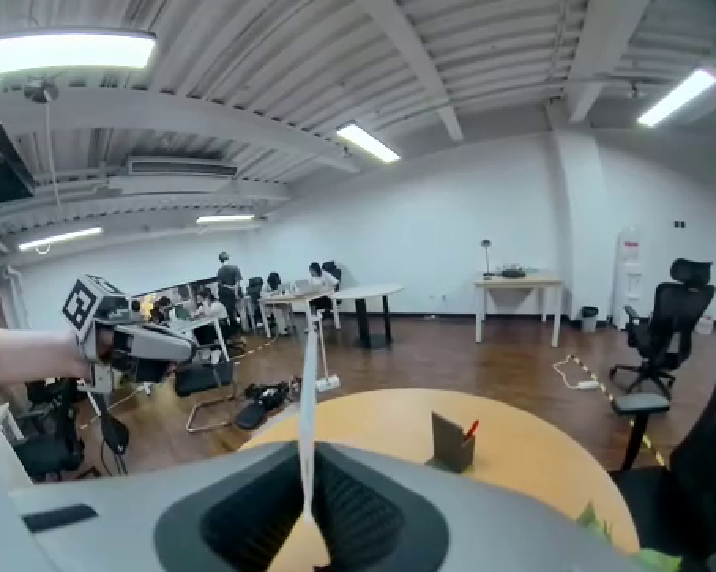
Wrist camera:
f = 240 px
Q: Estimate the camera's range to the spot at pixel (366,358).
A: Its depth is about 2.9 m.
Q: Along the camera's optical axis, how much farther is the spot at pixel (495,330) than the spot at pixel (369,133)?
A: Roughly 0.9 m farther from the camera.
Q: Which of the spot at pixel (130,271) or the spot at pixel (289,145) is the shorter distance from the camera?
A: That's the spot at pixel (289,145).
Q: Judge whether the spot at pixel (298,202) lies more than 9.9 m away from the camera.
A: no
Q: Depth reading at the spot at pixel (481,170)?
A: 3.2 m.
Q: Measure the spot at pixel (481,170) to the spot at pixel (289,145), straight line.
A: About 2.6 m apart.
